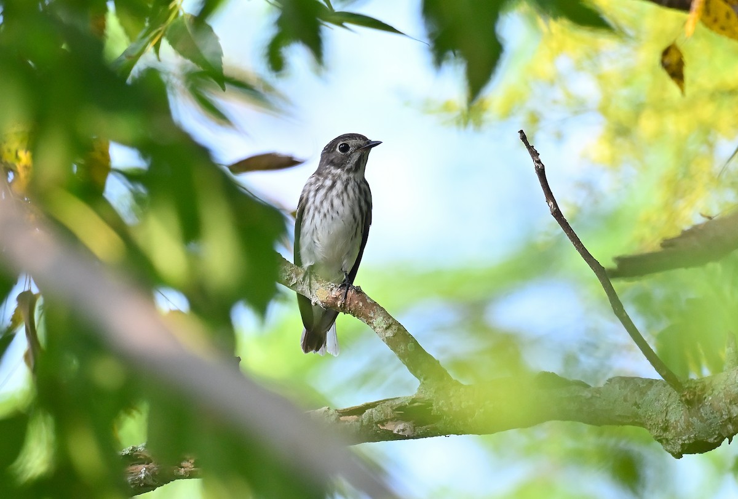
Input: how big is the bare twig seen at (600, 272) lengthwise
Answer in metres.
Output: 0.19 m
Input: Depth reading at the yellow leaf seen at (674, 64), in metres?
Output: 0.82 m
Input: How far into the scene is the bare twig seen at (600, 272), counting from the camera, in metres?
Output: 0.74 m
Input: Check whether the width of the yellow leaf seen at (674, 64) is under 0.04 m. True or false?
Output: true
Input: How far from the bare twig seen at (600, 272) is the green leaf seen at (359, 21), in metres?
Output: 0.22 m
